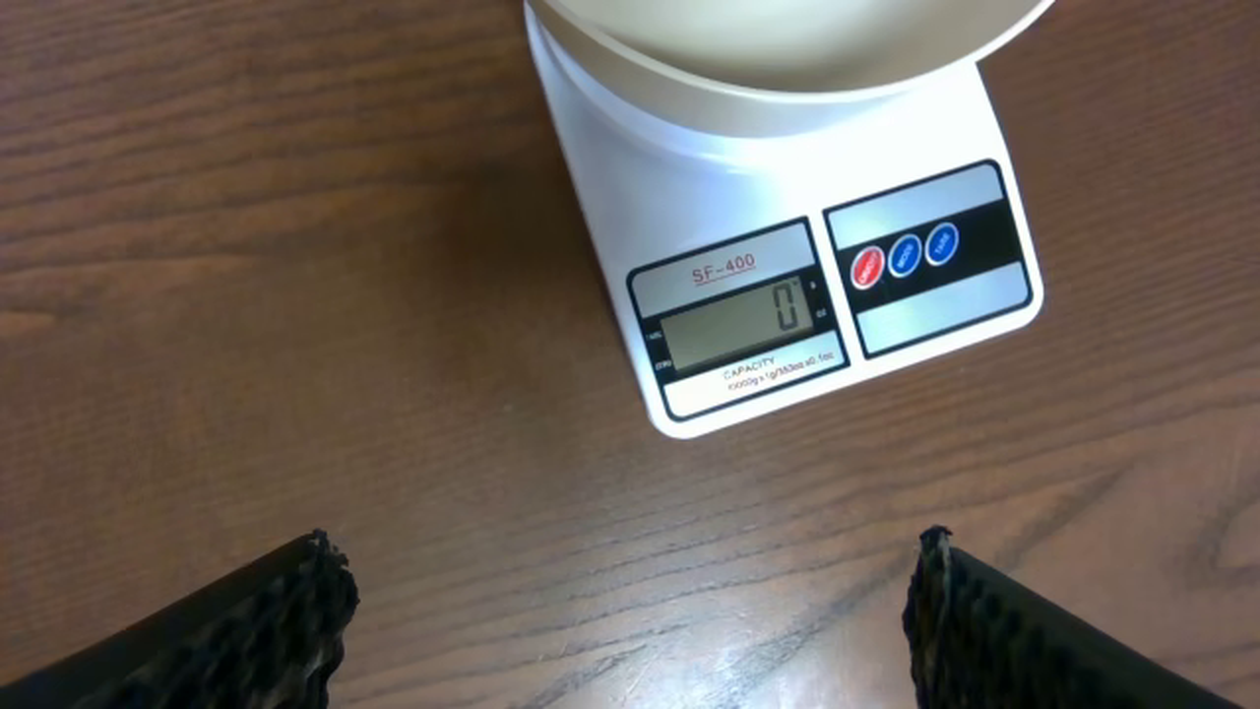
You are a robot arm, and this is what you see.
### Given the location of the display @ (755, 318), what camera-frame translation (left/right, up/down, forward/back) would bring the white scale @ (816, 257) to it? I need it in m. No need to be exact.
0.02 metres to the left / 0.02 metres down / 0.00 metres back

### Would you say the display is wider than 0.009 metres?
yes

